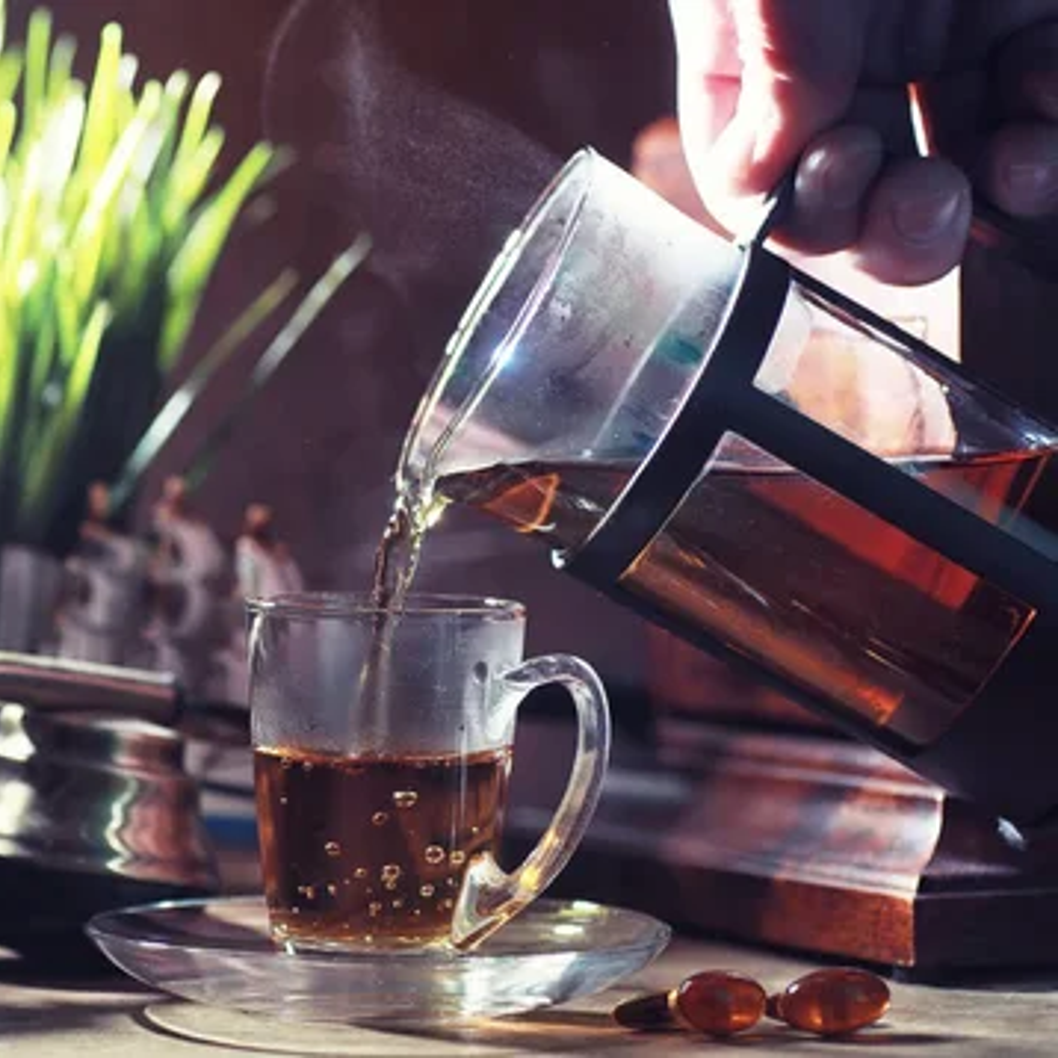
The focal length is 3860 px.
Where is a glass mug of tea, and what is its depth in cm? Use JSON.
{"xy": [400, 769], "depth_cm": 95.6}
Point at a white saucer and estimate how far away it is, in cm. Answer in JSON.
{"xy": [376, 979], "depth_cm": 91.3}
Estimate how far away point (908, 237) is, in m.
0.987
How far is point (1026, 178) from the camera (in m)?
0.999
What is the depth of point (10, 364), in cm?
117.0
